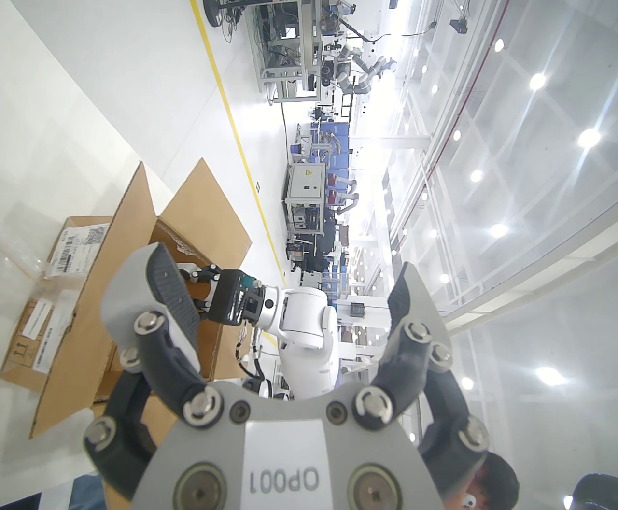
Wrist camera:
Could you estimate how far the point at x=473, y=116 is from the camera? A rough figure will do. Reply in plain English. That's 4.4 m.
Please report the distance between the lens and the point at x=337, y=71. A rough figure will do. Reply in plain English. Around 3.6 m.
Which sits closer to the camera, the point at x=363, y=288 or the point at x=288, y=82, in this frame? Reply in plain English. The point at x=288, y=82, by the look of it.
Could you check which is nearer to the camera, the point at x=357, y=269 or the point at x=65, y=220? Reply in plain English. It's the point at x=65, y=220.
Work out how far the point at x=367, y=326 is from the camera's viewpoint. A rough figure will do. Reply in plain English. I'd estimate 6.9 m.
how far between the point at x=65, y=220 and the point at x=357, y=269
A rough figure will do. Reply in plain English. Just about 7.1 m.
Any idea how far the point at x=288, y=82 is from the point at x=473, y=116? A rough figure will do. Reply in plain English. About 3.8 m apart.
